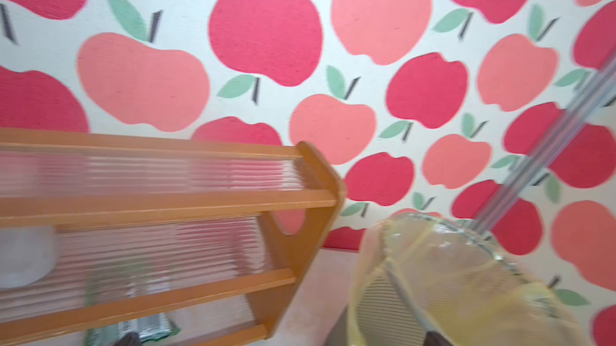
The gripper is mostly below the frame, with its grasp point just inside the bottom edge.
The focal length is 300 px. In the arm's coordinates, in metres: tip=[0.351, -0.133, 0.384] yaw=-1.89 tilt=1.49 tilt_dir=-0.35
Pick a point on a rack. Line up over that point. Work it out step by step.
Rack: at (199, 209)
Where the gripper would land: below the picture
Error right in the picture ≈ -0.048 m
Error up in the picture ≈ 0.146 m
Picture right, in the arm's axes = (cos(yaw), sin(yaw)) = (cos(-1.89), sin(-1.89)) = (-0.314, -0.949)
Picture up, in the arm's axes = (-sin(yaw), cos(yaw)) = (0.949, -0.314)
Move = error right × picture right + error up × picture up = -0.048 × (-0.314, -0.949) + 0.146 × (0.949, -0.314) = (0.154, 0.000) m
New position = tip + move = (0.351, -0.133) + (0.154, 0.000) = (0.505, -0.133) m
Length of the move = √(0.154² + 0.000²) = 0.154 m
Already lined up (within 0.02 m)? 0.154 ≥ 0.02, so no
